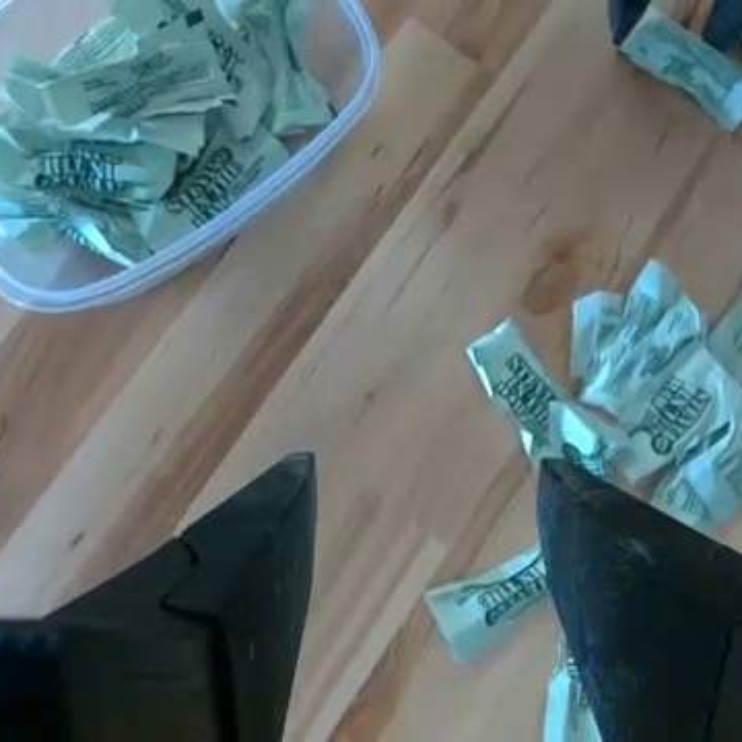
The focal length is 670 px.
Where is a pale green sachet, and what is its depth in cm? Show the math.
Position in the image: (666, 50)
Opposite edges: (679, 87), (708, 46)
Apparent span = √((708 − 679)² + (87 − 46)²) = 50 px
Real span ≈ 2.1 cm
Distance from the camera = focal length × real span / apparent span = 670 × 2.1 / 50 = 28.1 cm
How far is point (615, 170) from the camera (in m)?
0.276
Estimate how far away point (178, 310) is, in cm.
24.5
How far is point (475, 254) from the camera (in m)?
0.263
